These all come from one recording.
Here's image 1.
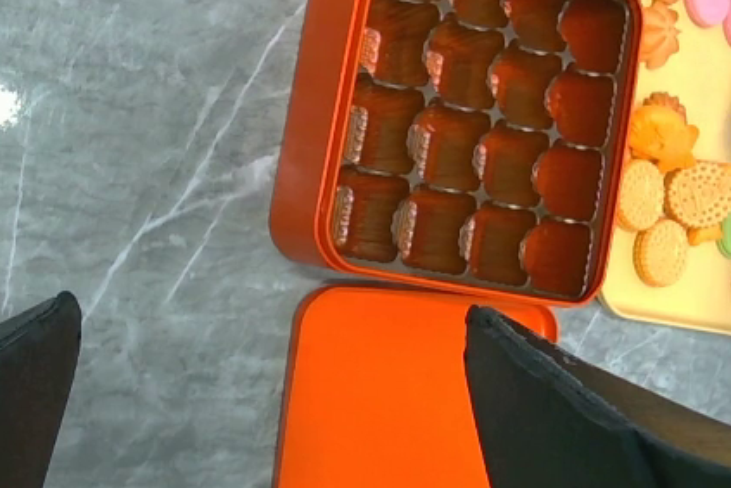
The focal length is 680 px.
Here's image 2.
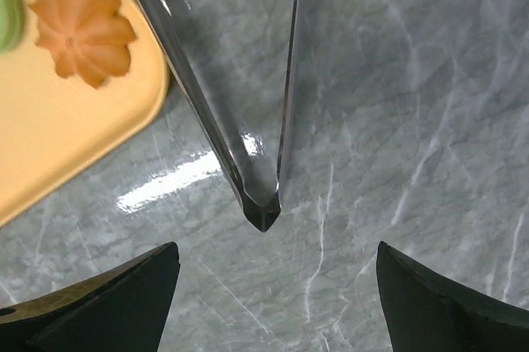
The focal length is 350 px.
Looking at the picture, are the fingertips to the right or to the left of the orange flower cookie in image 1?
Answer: Left
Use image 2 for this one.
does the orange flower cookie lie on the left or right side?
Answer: Left
